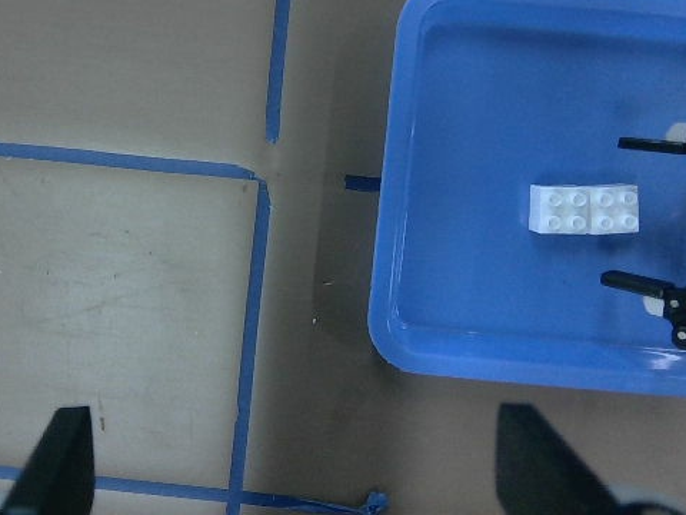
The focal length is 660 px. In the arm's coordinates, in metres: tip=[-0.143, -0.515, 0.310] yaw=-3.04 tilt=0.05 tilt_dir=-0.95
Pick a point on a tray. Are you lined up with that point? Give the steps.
Tray: pixel (520, 77)
Where the gripper would land: (275, 227)
Gap right in the picture ≈ 0.172 m
Gap up in the picture ≈ 0.105 m
Picture right, in the arm's axes = (cos(yaw), sin(yaw)) = (cos(-3.04), sin(-3.04)) = (-0.995, -0.101)
Picture up, in the arm's axes = (-sin(yaw), cos(yaw)) = (0.101, -0.995)
Move = gap right × picture right + gap up × picture up = 0.172 × (-0.995, -0.101) + 0.105 × (0.101, -0.995) = (-0.161, -0.122) m
Target = tip + move = (-0.143, -0.515) + (-0.161, -0.122) = (-0.304, -0.637) m
Length of the move = √((-0.161)² + (-0.122)²) = 0.202 m
Lined up (within 0.02 m)? 0.202 ≥ 0.02, so no
